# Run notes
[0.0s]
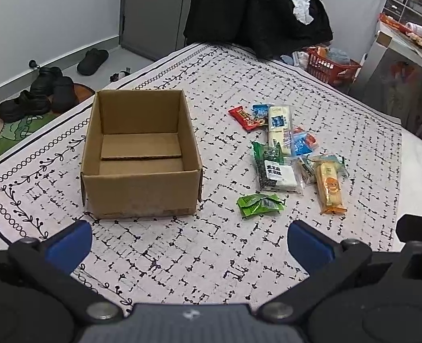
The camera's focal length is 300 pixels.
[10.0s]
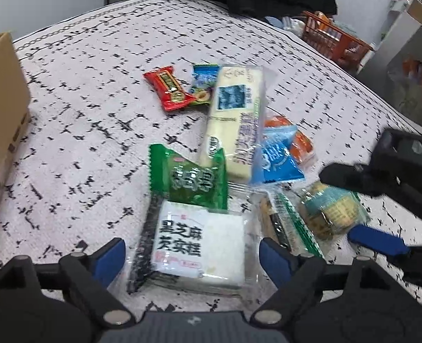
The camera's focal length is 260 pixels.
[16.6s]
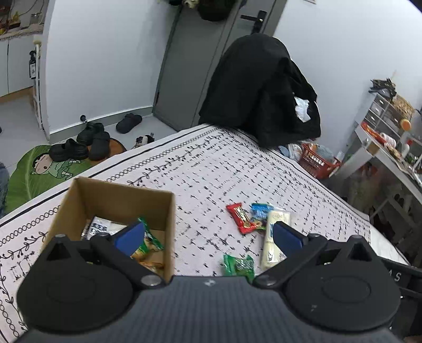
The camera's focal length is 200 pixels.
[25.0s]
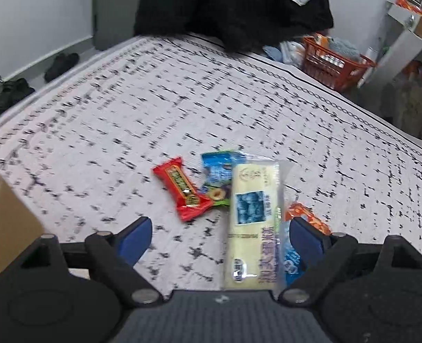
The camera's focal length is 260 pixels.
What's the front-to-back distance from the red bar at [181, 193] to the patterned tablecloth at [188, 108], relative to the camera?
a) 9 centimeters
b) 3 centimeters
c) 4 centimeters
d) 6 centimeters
a
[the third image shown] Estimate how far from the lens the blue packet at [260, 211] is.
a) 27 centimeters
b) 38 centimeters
b
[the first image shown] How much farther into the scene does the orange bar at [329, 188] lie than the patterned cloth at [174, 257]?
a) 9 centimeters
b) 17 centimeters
a
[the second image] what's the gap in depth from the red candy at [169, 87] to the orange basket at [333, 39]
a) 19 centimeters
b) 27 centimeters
a
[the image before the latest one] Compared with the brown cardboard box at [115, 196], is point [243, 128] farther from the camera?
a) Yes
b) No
a
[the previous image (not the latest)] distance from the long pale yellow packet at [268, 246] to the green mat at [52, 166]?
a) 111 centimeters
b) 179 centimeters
a
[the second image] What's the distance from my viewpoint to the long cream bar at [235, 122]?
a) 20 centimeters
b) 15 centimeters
a
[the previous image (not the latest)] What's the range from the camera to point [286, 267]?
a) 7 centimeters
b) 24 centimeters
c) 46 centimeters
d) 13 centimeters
a
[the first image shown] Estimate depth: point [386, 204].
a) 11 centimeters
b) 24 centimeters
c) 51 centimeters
c
